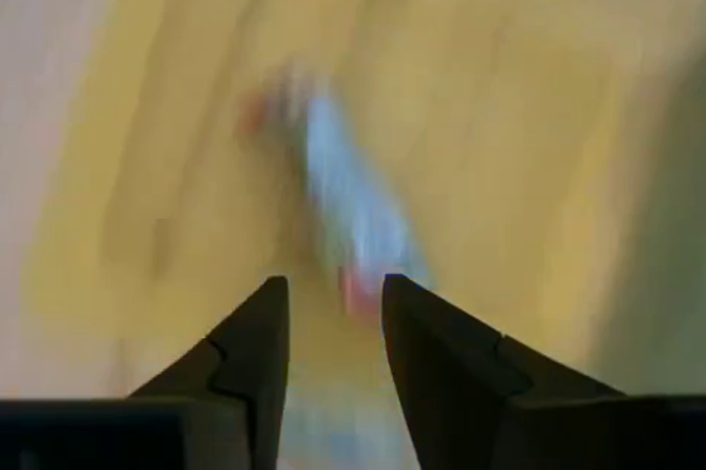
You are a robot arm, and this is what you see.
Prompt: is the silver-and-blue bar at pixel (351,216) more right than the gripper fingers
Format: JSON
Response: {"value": true}

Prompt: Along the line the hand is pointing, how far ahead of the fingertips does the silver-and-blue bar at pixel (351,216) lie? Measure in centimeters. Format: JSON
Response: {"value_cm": 11.2}

